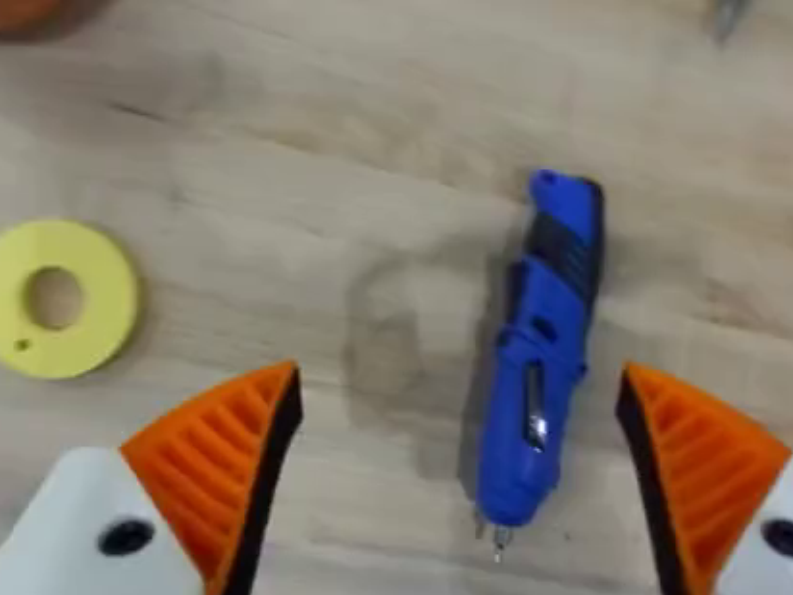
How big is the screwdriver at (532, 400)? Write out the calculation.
Actual size ≈ 22.3 cm
Endpoints: (509, 543), (570, 177)
Apparent size = √((570 − 509)² + (543 − 177)²) = 371 px
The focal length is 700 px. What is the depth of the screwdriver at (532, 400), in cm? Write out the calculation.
Depth = focal length × actual size ÷ apparent size = 700 × 22.3 ÷ 371 = 42.1 cm
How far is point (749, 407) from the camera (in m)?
0.442
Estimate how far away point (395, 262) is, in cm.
42.1
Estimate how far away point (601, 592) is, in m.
0.442
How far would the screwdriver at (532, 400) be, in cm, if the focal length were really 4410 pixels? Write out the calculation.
Depth = focal length × actual size ÷ apparent size = 4410 × 22.3 ÷ 371 = 265.1 cm
